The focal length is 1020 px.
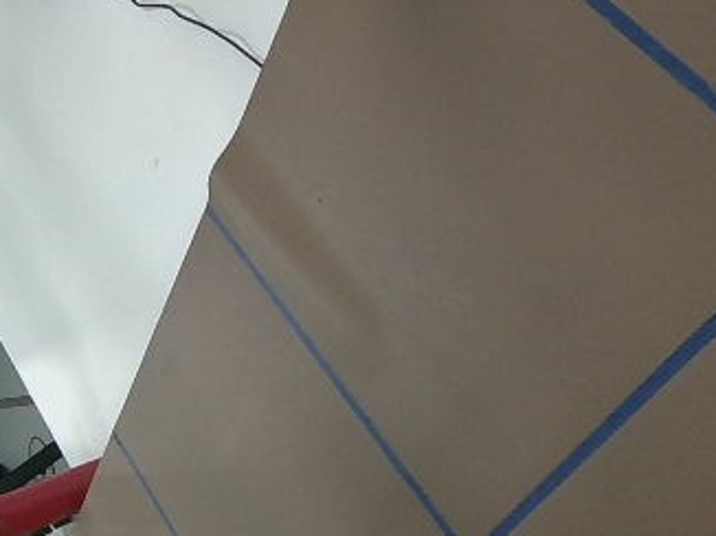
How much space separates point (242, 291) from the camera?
0.948m

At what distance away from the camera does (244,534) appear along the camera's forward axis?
3.434 feet

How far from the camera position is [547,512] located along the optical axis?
73.6 cm

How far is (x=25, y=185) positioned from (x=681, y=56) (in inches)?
44.20

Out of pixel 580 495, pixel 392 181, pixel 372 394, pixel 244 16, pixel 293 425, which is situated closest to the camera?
pixel 580 495

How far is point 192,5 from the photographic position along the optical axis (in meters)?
1.077

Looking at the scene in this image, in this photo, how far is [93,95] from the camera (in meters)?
1.274

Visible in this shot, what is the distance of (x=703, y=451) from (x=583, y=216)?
157 millimetres

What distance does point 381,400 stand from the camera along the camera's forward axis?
33.03 inches

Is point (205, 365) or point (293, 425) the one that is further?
point (205, 365)

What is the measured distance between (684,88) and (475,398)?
277 mm

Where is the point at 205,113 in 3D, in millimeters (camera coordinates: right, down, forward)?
(-168, -171, 1106)

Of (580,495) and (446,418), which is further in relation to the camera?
(446,418)

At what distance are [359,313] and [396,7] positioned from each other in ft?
0.810

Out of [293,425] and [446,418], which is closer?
[446,418]

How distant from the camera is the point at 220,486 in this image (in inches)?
41.82

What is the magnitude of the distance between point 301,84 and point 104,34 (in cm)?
50.3

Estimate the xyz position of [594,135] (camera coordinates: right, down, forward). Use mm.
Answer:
(141, -81, 637)

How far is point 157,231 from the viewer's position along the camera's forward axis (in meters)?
1.236

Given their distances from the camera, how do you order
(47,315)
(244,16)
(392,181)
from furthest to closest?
(47,315), (244,16), (392,181)

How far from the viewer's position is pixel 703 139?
58.8 centimetres

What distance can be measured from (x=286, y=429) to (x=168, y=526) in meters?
0.310

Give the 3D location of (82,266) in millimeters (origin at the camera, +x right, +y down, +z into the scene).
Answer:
(-389, -2, 1403)
